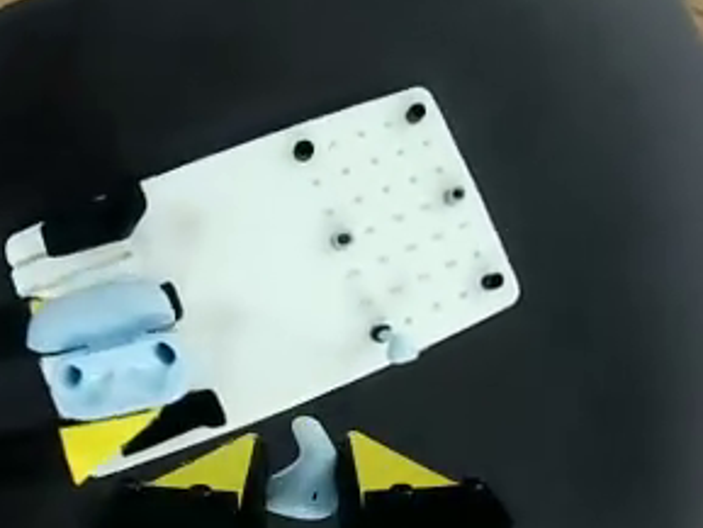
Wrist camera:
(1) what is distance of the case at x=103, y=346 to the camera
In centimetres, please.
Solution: 26
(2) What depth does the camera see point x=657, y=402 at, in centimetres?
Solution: 35
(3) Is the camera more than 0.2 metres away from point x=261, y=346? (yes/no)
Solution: Yes.
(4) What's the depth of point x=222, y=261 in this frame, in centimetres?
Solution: 30
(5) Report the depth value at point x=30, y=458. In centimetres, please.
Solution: 26
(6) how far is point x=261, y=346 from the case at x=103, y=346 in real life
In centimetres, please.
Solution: 9
